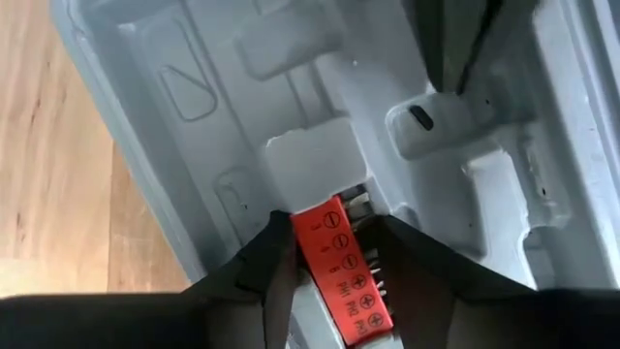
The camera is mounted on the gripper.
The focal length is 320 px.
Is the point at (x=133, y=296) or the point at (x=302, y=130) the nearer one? It looks like the point at (x=133, y=296) is nearer.
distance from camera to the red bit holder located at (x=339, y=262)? The red bit holder located at (x=339, y=262) sits about 0.10 m away.
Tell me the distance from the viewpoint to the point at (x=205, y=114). I'd say 0.10 m.
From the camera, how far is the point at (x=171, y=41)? 0.09 m or so.
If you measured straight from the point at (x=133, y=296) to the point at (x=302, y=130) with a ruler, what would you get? My estimate is 0.07 m.
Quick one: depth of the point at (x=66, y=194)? Estimated at 0.10 m.
